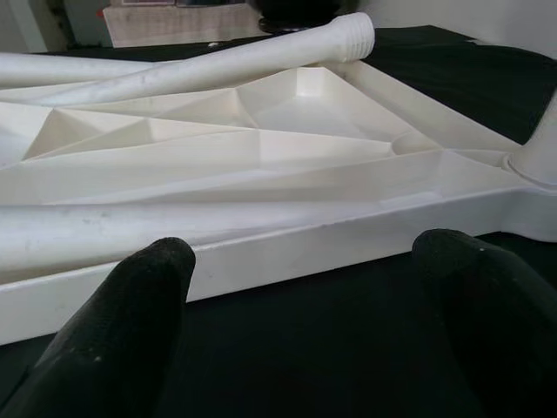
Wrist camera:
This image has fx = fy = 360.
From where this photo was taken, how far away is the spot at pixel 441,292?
8.6 cm
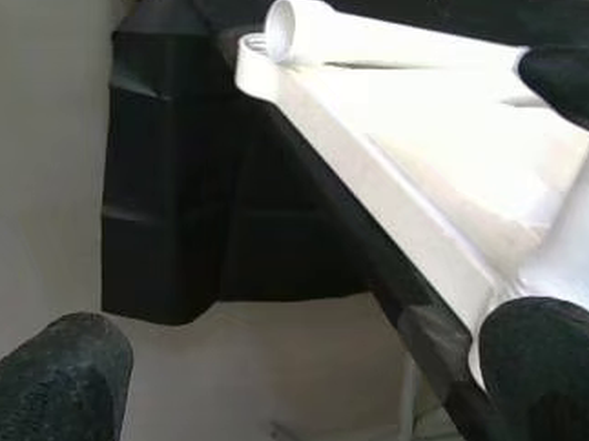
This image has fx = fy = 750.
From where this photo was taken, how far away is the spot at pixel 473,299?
38.2 cm
